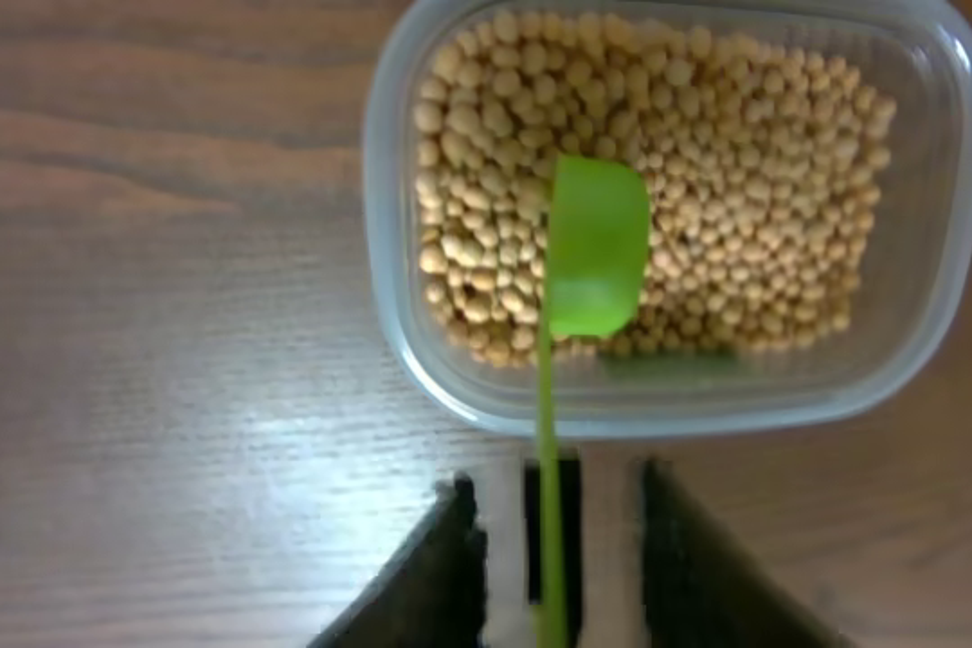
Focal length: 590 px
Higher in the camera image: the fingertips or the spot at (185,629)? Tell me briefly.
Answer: In the camera image, the fingertips appear higher than the spot at (185,629).
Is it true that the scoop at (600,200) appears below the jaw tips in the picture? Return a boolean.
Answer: False.
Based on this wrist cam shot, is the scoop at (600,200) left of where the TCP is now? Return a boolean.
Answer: False
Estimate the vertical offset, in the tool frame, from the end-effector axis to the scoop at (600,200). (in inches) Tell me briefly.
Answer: Shift 1.5 inches up to line up.
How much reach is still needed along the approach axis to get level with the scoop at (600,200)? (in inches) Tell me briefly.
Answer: Something like 3.1 inches.
